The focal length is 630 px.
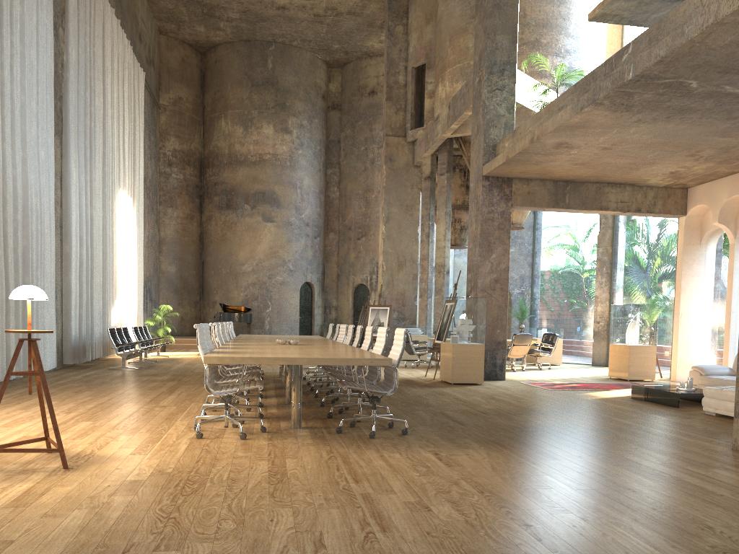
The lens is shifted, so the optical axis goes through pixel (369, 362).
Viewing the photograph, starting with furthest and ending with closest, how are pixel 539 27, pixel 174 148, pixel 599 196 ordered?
pixel 174 148, pixel 539 27, pixel 599 196

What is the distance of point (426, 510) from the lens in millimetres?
3656

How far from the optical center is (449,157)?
17949mm

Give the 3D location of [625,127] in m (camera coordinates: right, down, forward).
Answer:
(3.55, -3.27, 8.81)

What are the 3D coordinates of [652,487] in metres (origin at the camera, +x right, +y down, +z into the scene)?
(1.91, 0.85, 4.28)

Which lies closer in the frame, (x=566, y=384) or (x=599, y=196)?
(x=566, y=384)

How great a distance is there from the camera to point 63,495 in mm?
3797

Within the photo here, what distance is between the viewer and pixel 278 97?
24.2 metres

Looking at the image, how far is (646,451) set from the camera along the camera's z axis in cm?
555

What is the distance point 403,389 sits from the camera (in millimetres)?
10140

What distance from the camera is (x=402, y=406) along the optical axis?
321 inches

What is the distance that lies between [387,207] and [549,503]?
51.7 ft

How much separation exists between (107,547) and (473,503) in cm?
204

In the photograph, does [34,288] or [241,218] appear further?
[241,218]

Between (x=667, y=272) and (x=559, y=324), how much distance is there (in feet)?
20.3

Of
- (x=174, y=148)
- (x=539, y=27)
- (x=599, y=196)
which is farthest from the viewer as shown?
(x=174, y=148)

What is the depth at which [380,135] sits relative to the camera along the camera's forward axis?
25116 mm

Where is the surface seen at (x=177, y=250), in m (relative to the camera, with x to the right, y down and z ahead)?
(-7.44, -4.34, 24.53)

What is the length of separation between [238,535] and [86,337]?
39.5 ft

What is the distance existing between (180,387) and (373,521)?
23.2ft

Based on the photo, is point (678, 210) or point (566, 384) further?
point (678, 210)

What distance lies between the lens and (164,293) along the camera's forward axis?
79.6 ft

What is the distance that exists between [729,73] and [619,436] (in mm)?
4172
